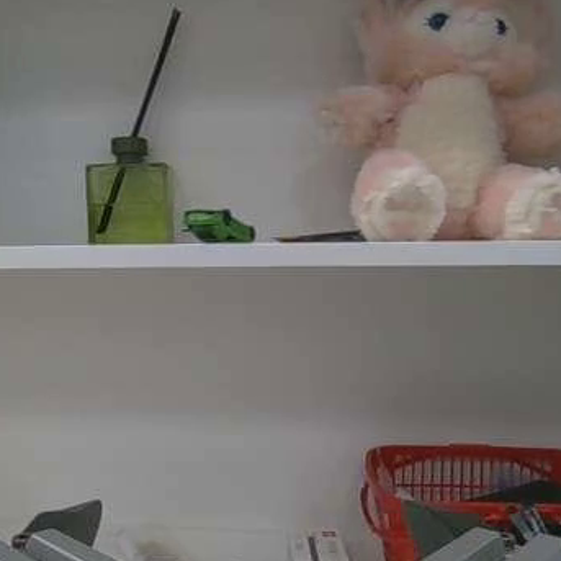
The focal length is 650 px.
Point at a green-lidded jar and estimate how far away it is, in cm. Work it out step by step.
Position in the image: (130, 203)
Endpoints: (87, 190), (170, 190)
Apparent size = 170 - 87 = 83 px
Actual size ≈ 9.3 cm
Distance = focal length · actual size / apparent size = 650 · 9.3 / 83 = 72.8 cm
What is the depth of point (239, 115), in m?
0.709
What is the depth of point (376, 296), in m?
0.727
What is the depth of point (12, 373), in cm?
79.3
